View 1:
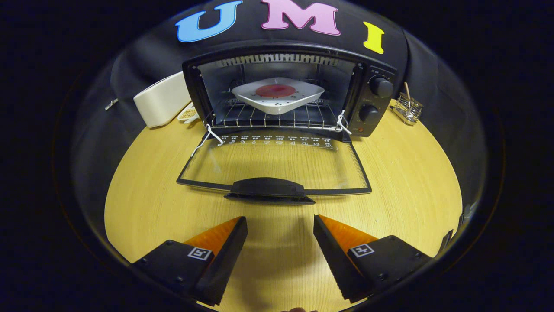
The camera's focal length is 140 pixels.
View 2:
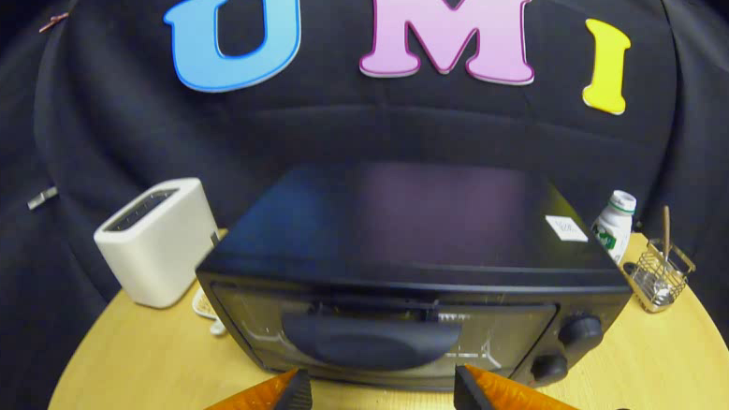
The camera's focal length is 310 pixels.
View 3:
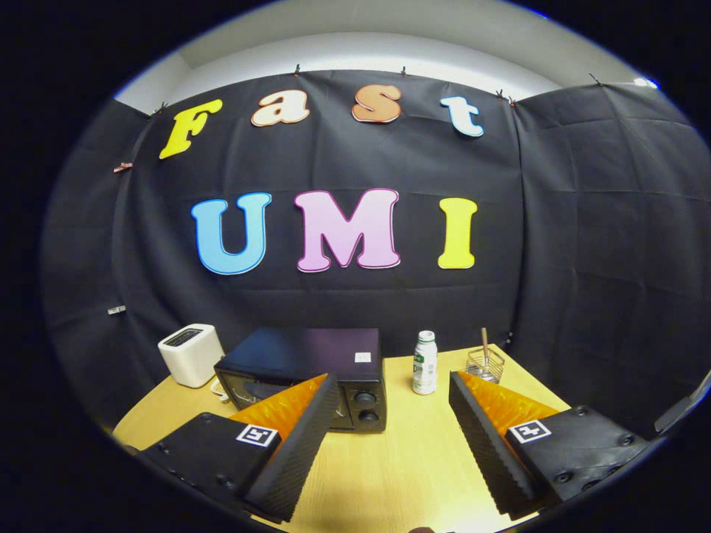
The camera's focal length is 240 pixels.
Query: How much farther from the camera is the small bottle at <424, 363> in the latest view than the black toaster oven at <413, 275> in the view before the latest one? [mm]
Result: 300 mm
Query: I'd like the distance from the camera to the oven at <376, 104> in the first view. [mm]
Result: 176 mm
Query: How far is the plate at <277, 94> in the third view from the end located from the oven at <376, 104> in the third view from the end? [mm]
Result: 174 mm
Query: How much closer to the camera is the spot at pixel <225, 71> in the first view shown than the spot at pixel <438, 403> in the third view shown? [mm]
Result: 225 mm
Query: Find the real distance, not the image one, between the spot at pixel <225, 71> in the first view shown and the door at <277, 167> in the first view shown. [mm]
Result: 250 mm
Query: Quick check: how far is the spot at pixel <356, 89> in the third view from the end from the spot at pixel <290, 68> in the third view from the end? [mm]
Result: 190 mm
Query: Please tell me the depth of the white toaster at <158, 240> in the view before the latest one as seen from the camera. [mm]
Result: 371 mm
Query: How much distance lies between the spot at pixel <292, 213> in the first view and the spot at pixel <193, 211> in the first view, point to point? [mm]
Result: 149 mm
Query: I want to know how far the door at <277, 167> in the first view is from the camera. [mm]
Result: 222 mm
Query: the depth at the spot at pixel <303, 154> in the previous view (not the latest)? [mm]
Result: 678 mm
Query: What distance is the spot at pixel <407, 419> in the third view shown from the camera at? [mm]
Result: 406 mm
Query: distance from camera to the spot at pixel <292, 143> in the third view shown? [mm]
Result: 829 mm
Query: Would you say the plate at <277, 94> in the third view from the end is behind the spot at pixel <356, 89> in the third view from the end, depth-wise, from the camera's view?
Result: yes
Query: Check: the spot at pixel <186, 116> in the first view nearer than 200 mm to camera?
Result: no
